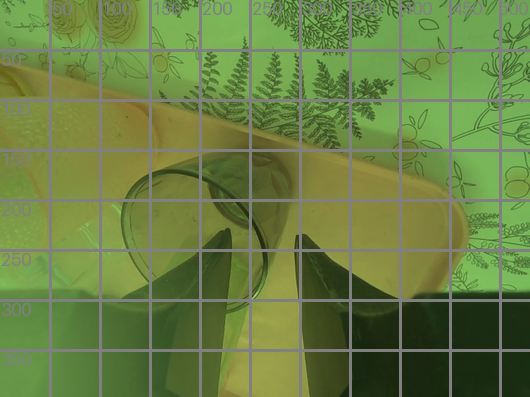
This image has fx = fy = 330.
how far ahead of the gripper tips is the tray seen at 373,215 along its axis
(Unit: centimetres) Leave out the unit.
3.5
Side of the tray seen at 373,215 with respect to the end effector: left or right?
right
